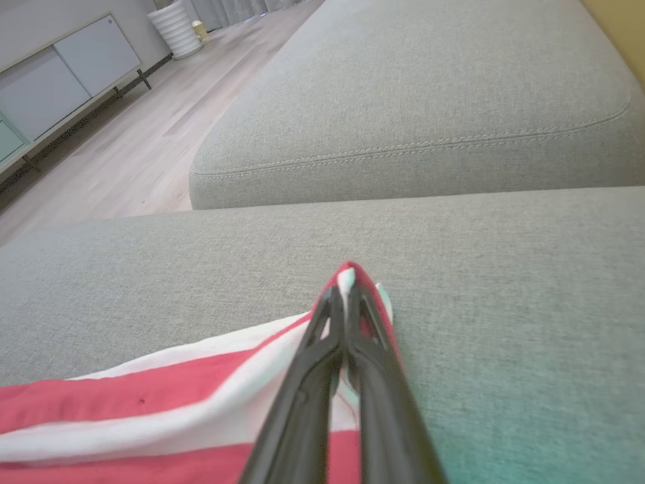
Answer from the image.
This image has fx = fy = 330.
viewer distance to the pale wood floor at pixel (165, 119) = 1912 millimeters
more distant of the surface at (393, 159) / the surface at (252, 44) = the surface at (252, 44)
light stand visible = no
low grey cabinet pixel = (9, 106)
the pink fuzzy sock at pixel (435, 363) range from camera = no pink fuzzy sock in view
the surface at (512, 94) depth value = 321 millimeters
